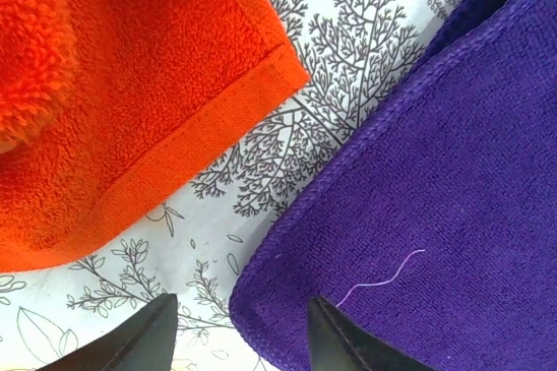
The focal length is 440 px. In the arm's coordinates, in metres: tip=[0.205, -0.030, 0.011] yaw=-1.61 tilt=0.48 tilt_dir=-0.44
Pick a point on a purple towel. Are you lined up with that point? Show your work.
Purple towel: pixel (499, 172)
Where the gripper would land: (240, 303)
Gap right in the image ≈ 0.092 m
Gap up in the image ≈ 0.041 m
Image right, in the arm's axes = (cos(yaw), sin(yaw)) = (cos(-1.61), sin(-1.61)) = (-0.039, -0.999)
Image up, in the arm's axes = (-sin(yaw), cos(yaw)) = (0.999, -0.039)
Move = gap right × image right + gap up × image up = 0.092 × (-0.039, -0.999) + 0.041 × (0.999, -0.039) = (0.037, -0.094) m
Target = tip + move = (0.205, -0.030) + (0.037, -0.094) = (0.242, -0.124) m
Length of the move = √(0.037² + (-0.094)²) = 0.101 m
Lined up (within 0.02 m)? 0.101 ≥ 0.02, so no
